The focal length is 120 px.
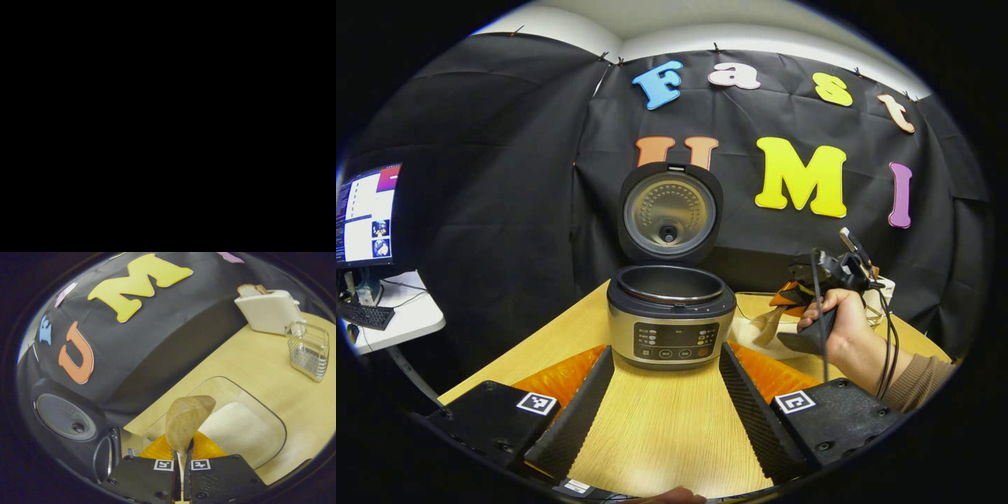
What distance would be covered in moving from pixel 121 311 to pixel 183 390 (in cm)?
42.8

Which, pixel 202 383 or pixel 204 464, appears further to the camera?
pixel 202 383

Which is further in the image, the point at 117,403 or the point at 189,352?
the point at 117,403

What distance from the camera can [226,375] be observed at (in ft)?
1.013

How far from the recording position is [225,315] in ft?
1.178

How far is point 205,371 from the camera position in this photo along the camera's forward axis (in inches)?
15.52

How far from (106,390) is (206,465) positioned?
598mm

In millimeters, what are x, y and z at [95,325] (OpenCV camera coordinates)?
(-318, -262, 375)

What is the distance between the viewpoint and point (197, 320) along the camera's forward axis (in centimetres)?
37.7

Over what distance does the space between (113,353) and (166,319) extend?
263mm

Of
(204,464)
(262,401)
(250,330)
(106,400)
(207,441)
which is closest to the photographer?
(204,464)

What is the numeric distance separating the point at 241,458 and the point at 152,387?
50.6 cm

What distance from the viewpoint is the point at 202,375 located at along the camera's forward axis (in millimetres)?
395

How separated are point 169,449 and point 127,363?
0.440 metres

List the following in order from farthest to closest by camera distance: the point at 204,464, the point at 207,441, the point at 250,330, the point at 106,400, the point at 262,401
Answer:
the point at 106,400 > the point at 250,330 > the point at 262,401 > the point at 207,441 > the point at 204,464

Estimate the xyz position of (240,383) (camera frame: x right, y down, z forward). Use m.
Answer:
(0.183, 0.012, 0.253)

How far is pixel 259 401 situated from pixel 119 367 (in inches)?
20.12

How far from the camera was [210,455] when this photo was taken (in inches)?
2.83

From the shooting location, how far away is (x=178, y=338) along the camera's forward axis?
41.6 cm

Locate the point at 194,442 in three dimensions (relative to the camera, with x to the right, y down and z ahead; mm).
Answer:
(26, 74, 98)

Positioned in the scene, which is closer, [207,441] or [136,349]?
[207,441]

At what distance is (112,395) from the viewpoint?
55.9 centimetres

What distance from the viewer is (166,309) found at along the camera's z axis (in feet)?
1.153
